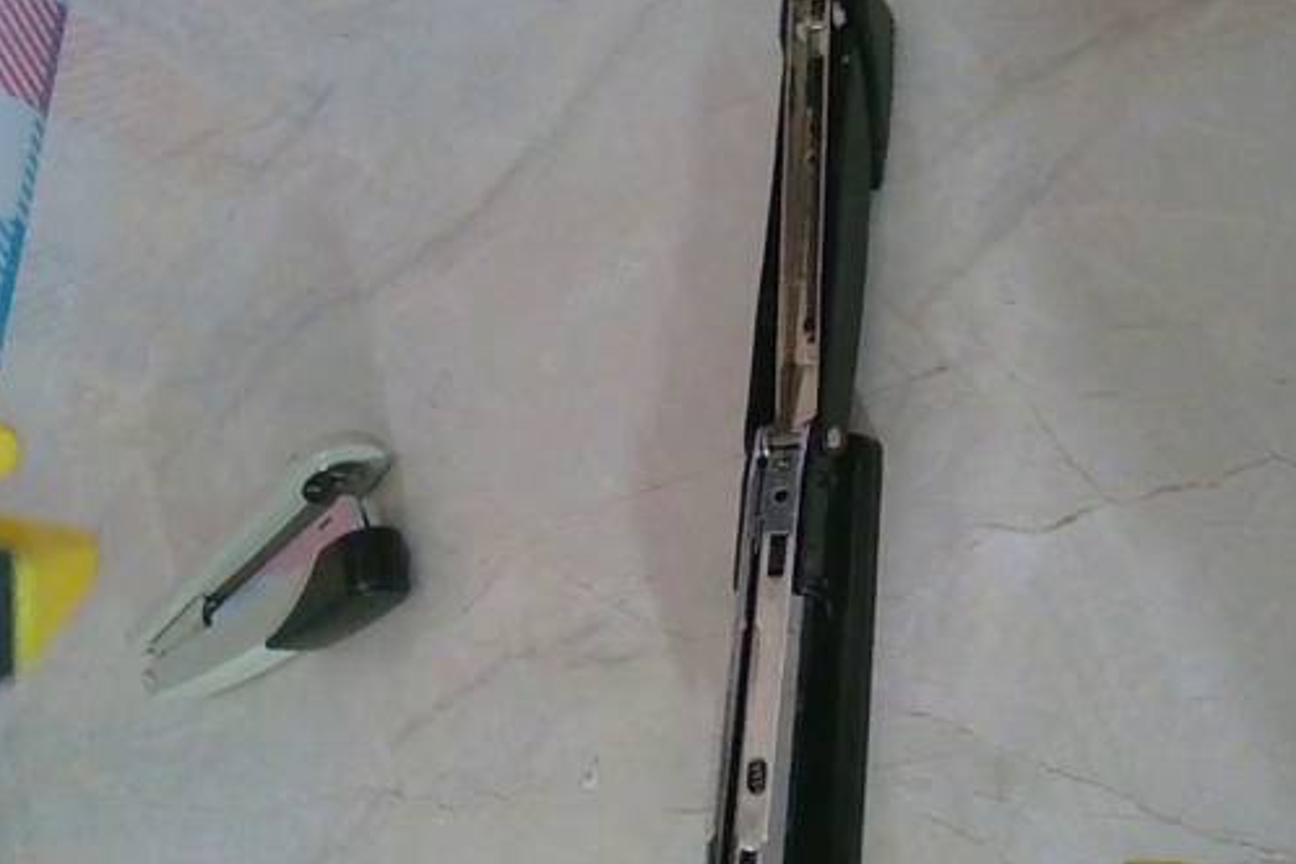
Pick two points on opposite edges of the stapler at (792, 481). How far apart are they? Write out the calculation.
True span ≈ 3.7 cm
Endpoints: (745, 477), (880, 489)
Apparent span = sqrt((880 - 745)^2 + (489 - 477)^2) = 136 px
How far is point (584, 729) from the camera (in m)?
0.32
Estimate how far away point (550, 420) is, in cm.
35.6
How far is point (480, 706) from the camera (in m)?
0.35
